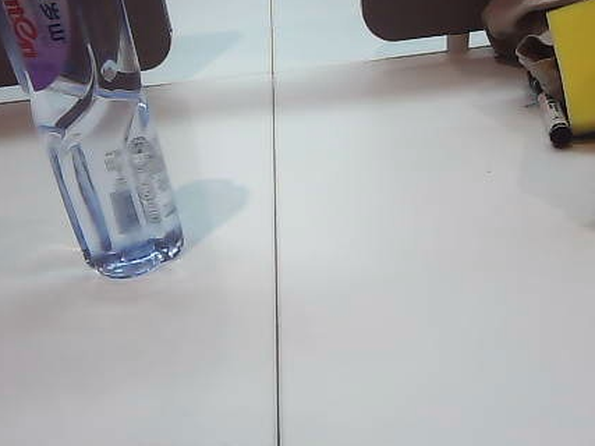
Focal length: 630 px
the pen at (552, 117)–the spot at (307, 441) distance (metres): 0.33
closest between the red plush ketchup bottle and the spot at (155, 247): No red plush ketchup bottle visible.
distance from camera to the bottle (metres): 0.32
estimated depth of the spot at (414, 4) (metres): 0.63
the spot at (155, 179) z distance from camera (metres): 0.37
